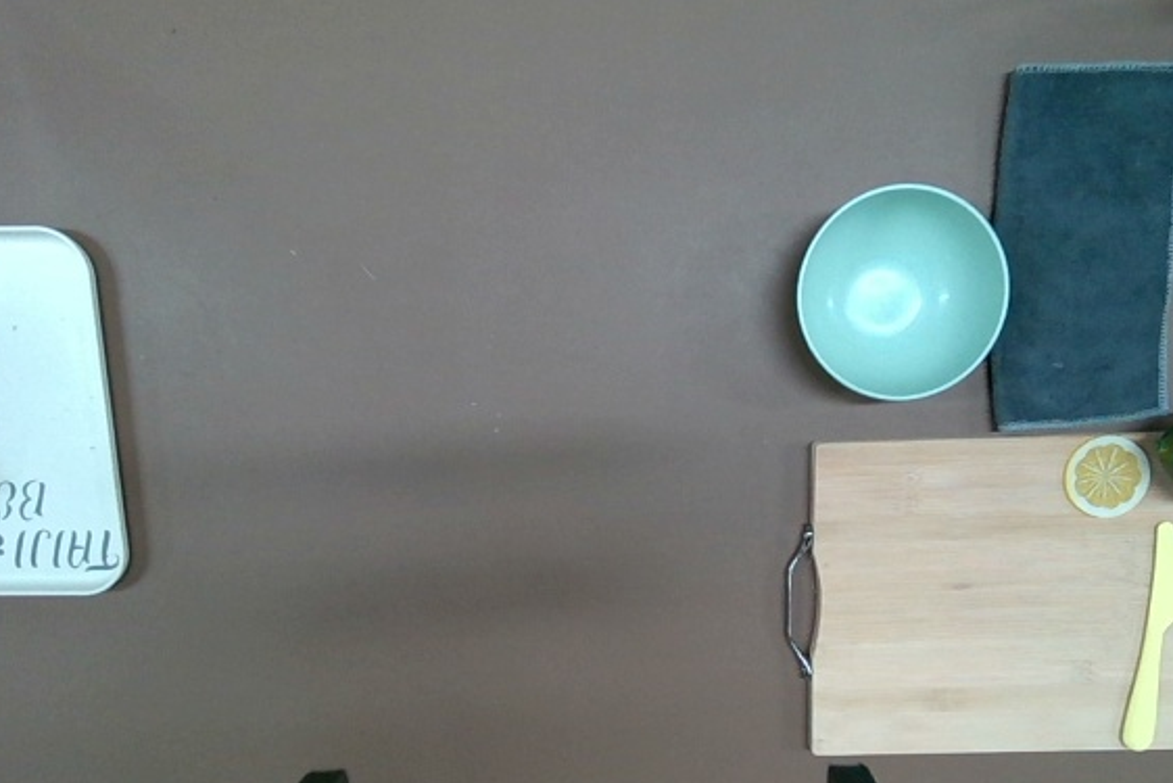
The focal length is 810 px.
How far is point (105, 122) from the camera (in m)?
0.550
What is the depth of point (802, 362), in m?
0.567
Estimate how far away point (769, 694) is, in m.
0.607
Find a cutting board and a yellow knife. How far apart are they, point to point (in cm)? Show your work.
Cutting board: at (982, 608), depth: about 58.2 cm
Yellow knife: at (1167, 571), depth: about 57.3 cm
Gap across the image: about 13.3 cm
Depth gap = 58.2 - 57.3 = 0.9 cm
Straight-line distance = sqrt(gap across the image^2 + depth gap^2) = sqrt(13.3^2 + 0.9^2) = 13.3 cm
